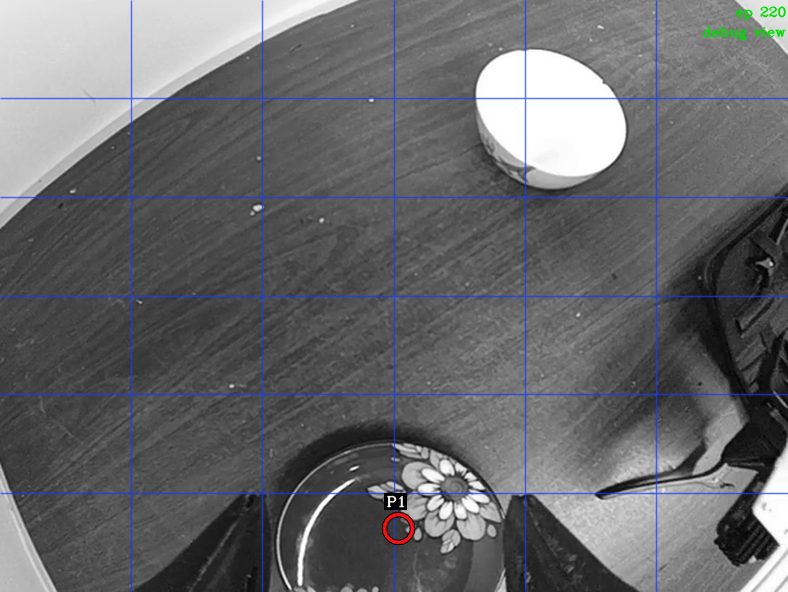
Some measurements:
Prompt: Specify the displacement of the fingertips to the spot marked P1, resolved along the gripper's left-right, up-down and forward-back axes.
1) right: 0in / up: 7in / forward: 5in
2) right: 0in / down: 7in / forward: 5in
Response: 2

